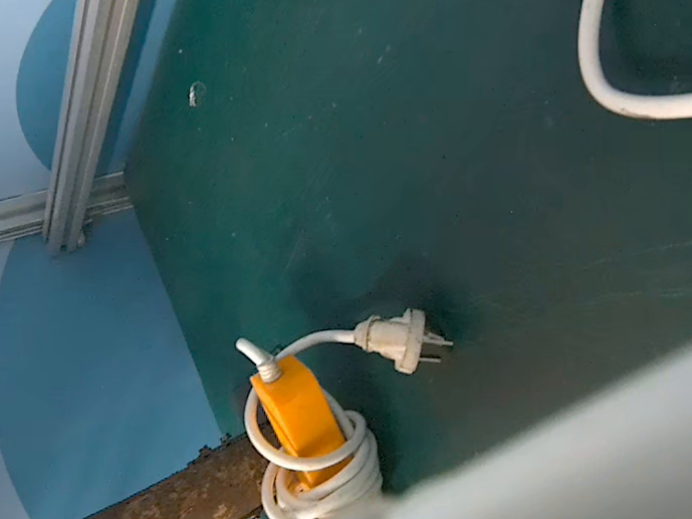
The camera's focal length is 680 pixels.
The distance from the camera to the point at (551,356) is 316 mm.
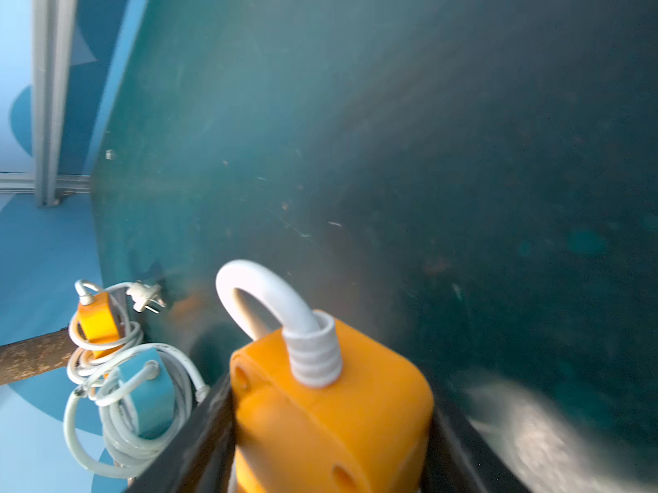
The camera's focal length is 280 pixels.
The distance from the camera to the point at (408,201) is 116 mm.
